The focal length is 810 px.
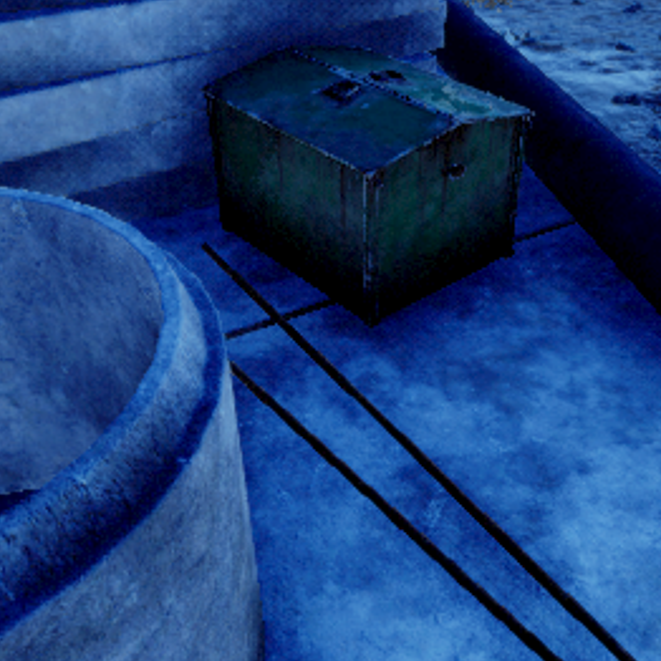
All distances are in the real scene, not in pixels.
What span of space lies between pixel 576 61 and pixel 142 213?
4158mm

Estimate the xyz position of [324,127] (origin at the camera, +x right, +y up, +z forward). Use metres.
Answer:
(-0.01, 0.93, 3.83)

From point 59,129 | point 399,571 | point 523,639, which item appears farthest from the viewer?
point 59,129

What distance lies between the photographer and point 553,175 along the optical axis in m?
4.75

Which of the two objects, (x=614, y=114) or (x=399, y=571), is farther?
(x=614, y=114)

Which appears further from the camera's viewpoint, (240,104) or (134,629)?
(240,104)

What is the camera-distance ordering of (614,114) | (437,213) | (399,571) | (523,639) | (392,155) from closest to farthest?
(523,639)
(399,571)
(392,155)
(437,213)
(614,114)

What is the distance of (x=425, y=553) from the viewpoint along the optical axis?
2.84m

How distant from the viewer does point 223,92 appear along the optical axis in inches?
167

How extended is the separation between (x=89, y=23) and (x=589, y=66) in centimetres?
437

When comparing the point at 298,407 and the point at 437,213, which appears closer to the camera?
the point at 298,407

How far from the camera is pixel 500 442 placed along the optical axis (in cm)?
329

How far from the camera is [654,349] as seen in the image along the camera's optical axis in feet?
12.4

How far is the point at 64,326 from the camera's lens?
2.61 meters

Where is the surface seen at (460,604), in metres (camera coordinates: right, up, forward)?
(0.45, -0.94, 2.67)

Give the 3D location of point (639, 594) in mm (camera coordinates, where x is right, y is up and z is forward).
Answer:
(1073, -914, 2668)

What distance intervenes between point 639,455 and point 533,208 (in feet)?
7.05

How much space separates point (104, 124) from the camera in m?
4.40

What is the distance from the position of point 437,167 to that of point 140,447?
257cm

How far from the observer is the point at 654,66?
22.3ft

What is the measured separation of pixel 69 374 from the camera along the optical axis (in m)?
2.74

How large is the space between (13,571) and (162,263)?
35.2 inches

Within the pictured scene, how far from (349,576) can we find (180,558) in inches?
48.1
